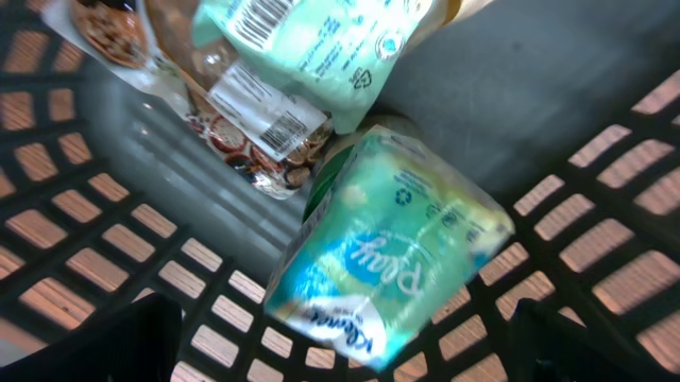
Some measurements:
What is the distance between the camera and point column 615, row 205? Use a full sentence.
From the lens, point column 615, row 205 is about 14.7 centimeters away.
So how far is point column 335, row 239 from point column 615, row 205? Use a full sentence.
The vector from point column 335, row 239 to point column 615, row 205 has a length of 12.7 centimeters.
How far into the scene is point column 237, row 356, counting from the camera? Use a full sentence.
As far as I can tell, point column 237, row 356 is 18.8 centimeters from the camera.
